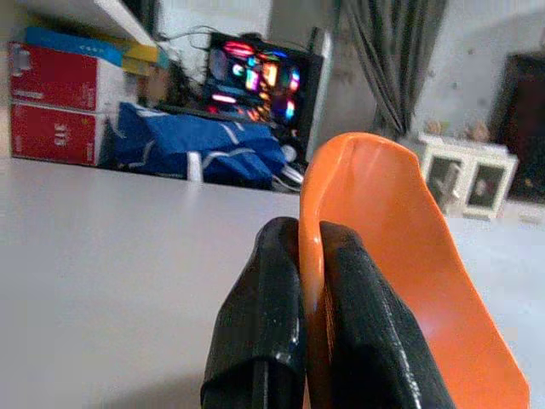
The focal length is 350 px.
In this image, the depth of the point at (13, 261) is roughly 29.3 centimetres.
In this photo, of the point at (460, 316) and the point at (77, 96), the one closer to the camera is the point at (460, 316).
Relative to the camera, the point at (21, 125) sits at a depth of 66.2 centimetres.
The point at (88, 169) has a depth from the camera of 63.7 centimetres.
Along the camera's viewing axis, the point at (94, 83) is 67.2 centimetres out.
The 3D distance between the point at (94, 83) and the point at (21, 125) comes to 15.8 centimetres.
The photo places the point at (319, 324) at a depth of 6.6 centimetres.
